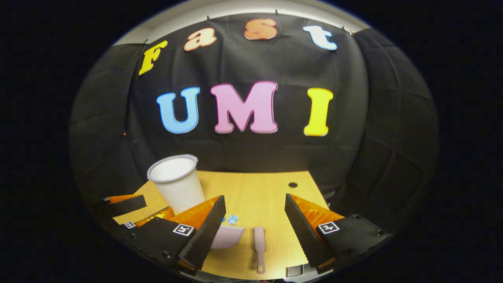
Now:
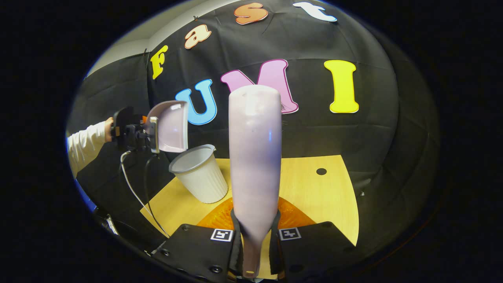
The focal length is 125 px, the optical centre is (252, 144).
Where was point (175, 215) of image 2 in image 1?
hidden
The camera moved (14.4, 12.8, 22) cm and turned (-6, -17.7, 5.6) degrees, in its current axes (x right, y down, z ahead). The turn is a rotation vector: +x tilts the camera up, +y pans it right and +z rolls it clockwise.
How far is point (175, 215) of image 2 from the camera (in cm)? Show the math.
Same point in image 1: hidden, so can't triangulate
Depth by eye ≈ 37.9 cm
